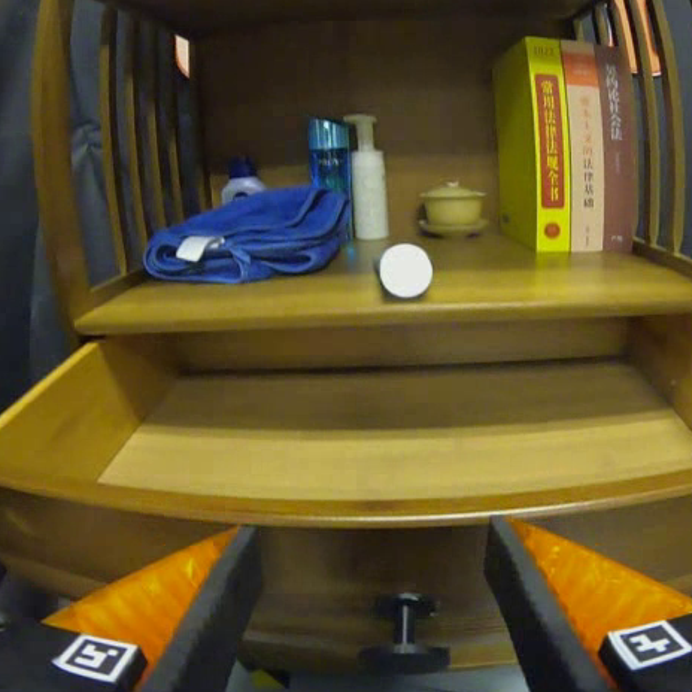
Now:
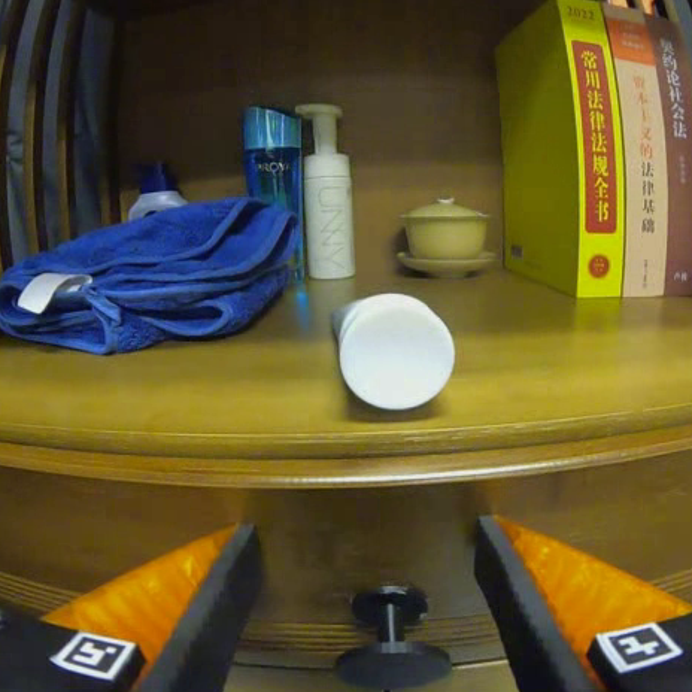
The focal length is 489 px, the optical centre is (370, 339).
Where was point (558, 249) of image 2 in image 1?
[526, 219]
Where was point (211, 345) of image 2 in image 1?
[302, 277]
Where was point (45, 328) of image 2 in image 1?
[191, 271]
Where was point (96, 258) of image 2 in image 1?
[225, 226]
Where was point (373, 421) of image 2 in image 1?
[395, 303]
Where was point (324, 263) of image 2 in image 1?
[367, 228]
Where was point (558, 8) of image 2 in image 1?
[526, 48]
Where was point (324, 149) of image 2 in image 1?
[365, 147]
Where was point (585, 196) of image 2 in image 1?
[541, 183]
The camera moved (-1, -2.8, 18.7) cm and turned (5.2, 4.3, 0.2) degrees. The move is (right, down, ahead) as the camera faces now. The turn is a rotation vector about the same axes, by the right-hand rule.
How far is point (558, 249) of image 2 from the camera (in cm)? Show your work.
Match in image 1: (526, 219)
Lens distortion: too large to triangulate
Depth by eye ≈ 35.4 cm
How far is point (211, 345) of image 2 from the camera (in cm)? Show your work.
Match in image 1: (302, 277)
Lens distortion: too large to triangulate
Depth by eye ≈ 24.7 cm
